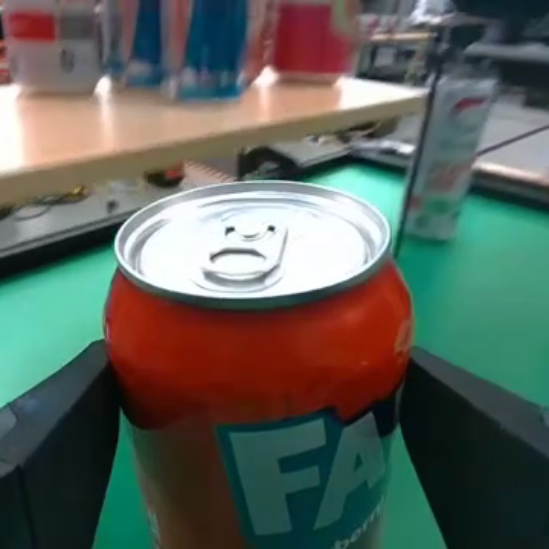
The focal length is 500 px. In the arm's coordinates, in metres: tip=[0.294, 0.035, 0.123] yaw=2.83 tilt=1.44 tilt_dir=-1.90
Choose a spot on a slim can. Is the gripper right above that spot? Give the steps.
Slim can: pixel (316, 46)
Spot straight below the gripper: (259, 365)
Offset right in the image ≈ 0.064 m
Offset up in the image ≈ 0.327 m
Image right, in the arm's axes = (cos(yaw), sin(yaw)) = (cos(2.83), sin(2.83)) = (-0.952, 0.307)
Image up, in the arm's axes = (-sin(yaw), cos(yaw)) = (-0.307, -0.952)
Move = offset right · image right + offset up · image up = 0.064 · (-0.952, 0.307) + 0.327 · (-0.307, -0.952) = (-0.161, -0.292) m
New position = tip + move = (0.294, 0.035) + (-0.161, -0.292) = (0.133, -0.257) m
Distance to move = √((-0.161)² + (-0.292)²) = 0.333 m
Lined up (within 0.02 m)? 0.333 ≥ 0.02, so no
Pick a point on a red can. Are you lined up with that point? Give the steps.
Red can: pixel (258, 322)
Spot straight below the gripper: (259, 365)
Offset right in the image ≈ -0.006 m
Offset up in the image ≈ -0.024 m, ignoring height (the point only appears above the landing spot because of the viewpoint)
Image right, in the arm's axes = (cos(yaw), sin(yaw)) = (cos(2.83), sin(2.83)) = (-0.952, 0.307)
Image up, in the arm's axes = (-sin(yaw), cos(yaw)) = (-0.307, -0.952)
Move = offset right · image right + offset up · image up = -0.006 · (-0.952, 0.307) + (-0.024) · (-0.307, -0.952) = (0.013, 0.021) m
New position = tip + move = (0.294, 0.035) + (0.013, 0.021) = (0.307, 0.056) m
Distance to move = √(0.013² + 0.021²) = 0.025 m
Lined up (within 0.02 m)? 0.025 ≥ 0.02, so no
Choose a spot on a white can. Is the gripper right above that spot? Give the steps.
White can: pixel (51, 28)
Spot straight below the gripper: (259, 365)
Offset right in the image ≈ -0.112 m
Offset up in the image ≈ 0.239 m
Image right, in the arm's axes = (cos(yaw), sin(yaw)) = (cos(2.83), sin(2.83)) = (-0.952, 0.307)
Image up, in the arm's axes = (-sin(yaw), cos(yaw)) = (-0.307, -0.952)
Move = offset right · image right + offset up · image up = -0.112 · (-0.952, 0.307) + 0.239 · (-0.307, -0.952) = (0.033, -0.262) m
New position = tip + move = (0.294, 0.035) + (0.033, -0.262) = (0.327, -0.227) m
Distance to move = √(0.033² + (-0.262)²) = 0.264 m
Lined up (within 0.02 m)? 0.264 ≥ 0.02, so no
